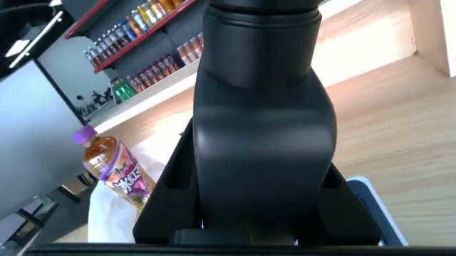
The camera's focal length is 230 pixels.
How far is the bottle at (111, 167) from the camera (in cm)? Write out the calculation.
True span ≈ 5.6 cm
Endpoints: (101, 180), (127, 148)
Apparent span = √((127 - 101)² + (180 - 148)²) = 41 px
Distance from the camera = focal length × true span / apparent span = 230 × 5.6 / 41 = 31.4 cm
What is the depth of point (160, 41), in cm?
176.0
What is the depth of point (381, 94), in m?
0.353
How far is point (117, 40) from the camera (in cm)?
177.2
